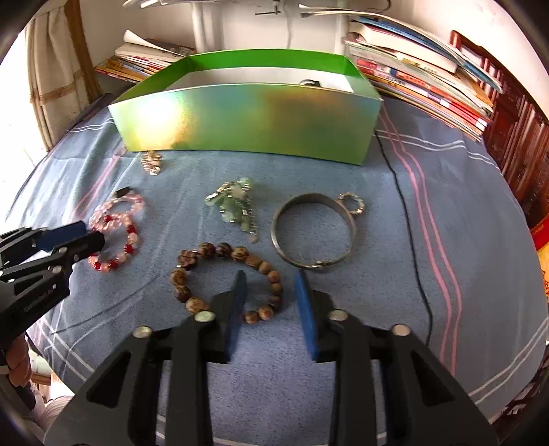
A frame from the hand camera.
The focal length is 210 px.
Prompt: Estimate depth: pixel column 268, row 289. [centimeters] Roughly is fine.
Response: approx. 13 cm

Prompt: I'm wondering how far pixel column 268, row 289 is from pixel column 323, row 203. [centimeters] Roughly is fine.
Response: approx. 8 cm

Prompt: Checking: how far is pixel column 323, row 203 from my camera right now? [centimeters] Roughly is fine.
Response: approx. 16 cm

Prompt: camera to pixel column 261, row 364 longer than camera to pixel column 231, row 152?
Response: no

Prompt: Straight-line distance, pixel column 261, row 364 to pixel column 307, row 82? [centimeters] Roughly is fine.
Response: approx. 32 cm

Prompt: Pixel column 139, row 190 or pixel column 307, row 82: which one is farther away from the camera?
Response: pixel column 307, row 82

